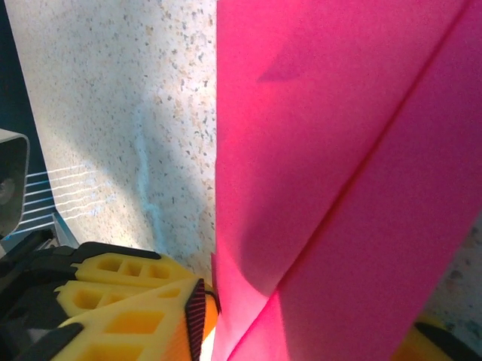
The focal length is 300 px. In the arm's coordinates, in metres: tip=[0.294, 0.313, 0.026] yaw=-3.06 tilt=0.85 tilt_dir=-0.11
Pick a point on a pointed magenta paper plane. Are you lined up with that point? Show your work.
Pointed magenta paper plane: at (349, 167)
Going straight down, the gripper lands at: (270, 278)
Gap right in the picture ≈ 0.025 m
Gap up in the picture ≈ 0.044 m
Picture right, in the arm's axes = (cos(yaw), sin(yaw)) = (cos(-3.06), sin(-3.06)) = (-0.997, -0.082)
Picture up, in the arm's axes = (-sin(yaw), cos(yaw)) = (0.082, -0.997)
Move = gap right × picture right + gap up × picture up = 0.025 × (-0.997, -0.082) + 0.044 × (0.082, -0.997) = (-0.021, -0.046) m
Goal = tip + move = (0.294, 0.313) + (-0.021, -0.046) = (0.273, 0.267) m
Distance to move = √((-0.021)² + (-0.046)²) = 0.051 m
Lined up (within 0.02 m)? 0.051 ≥ 0.02, so no
